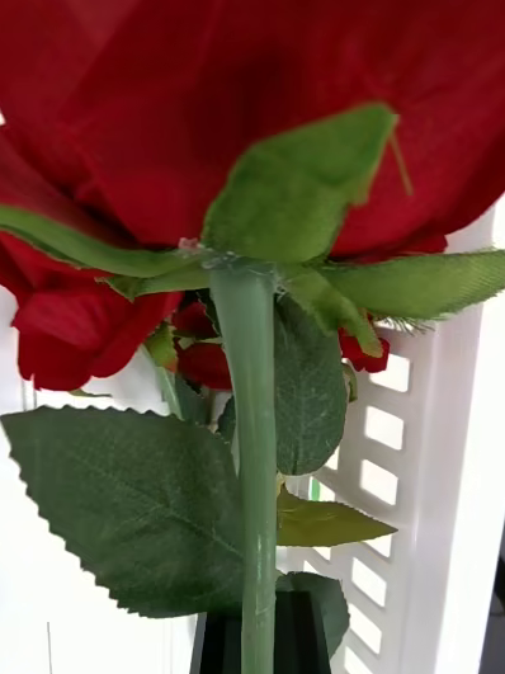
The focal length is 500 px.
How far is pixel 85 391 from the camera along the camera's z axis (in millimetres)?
223

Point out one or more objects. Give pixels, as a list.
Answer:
- red flower (244, 105)

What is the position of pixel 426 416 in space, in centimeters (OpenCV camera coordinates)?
(7.1, 3.3, 20.2)

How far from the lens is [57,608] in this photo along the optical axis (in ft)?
0.771

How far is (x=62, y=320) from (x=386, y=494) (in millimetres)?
158

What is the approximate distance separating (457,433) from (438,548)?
0.166 ft

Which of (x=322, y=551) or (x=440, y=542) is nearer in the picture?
(x=440, y=542)

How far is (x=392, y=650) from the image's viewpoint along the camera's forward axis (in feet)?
0.738

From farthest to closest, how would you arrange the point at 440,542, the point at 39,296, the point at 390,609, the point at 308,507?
the point at 308,507 → the point at 390,609 → the point at 440,542 → the point at 39,296

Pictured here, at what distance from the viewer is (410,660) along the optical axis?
21.5 cm

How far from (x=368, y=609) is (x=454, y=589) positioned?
0.055m

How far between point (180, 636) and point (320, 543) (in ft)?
0.342

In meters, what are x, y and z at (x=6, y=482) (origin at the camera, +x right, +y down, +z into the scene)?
(-0.109, 0.065, 0.216)

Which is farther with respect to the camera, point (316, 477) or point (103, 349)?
point (316, 477)

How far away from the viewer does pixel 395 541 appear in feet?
0.721

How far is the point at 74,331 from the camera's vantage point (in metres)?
0.168

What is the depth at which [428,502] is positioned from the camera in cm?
20.4

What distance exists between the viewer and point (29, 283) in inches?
6.64
